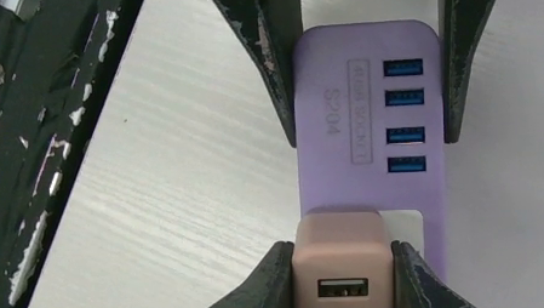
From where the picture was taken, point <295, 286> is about 4.8 in away.
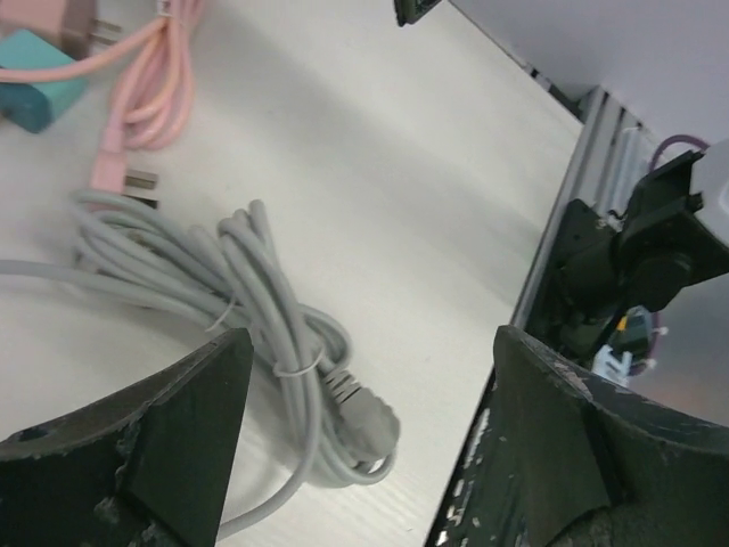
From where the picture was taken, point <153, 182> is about 11.6 in away.
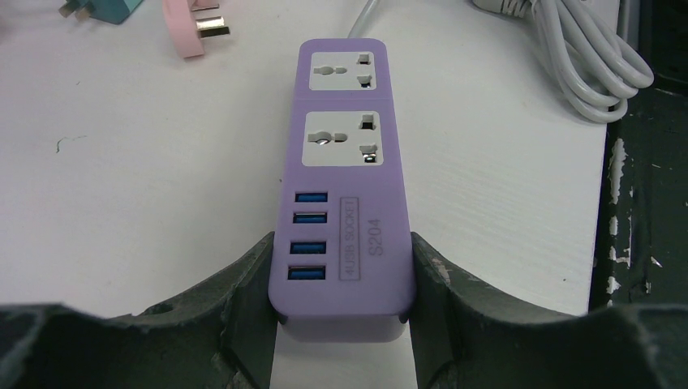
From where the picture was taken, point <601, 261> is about 7.2 in away.
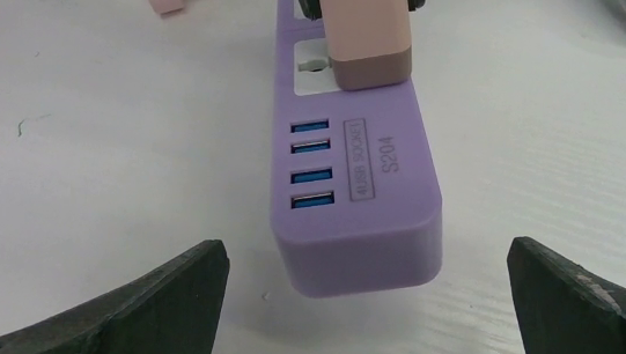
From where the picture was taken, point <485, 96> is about 9.2 in away.
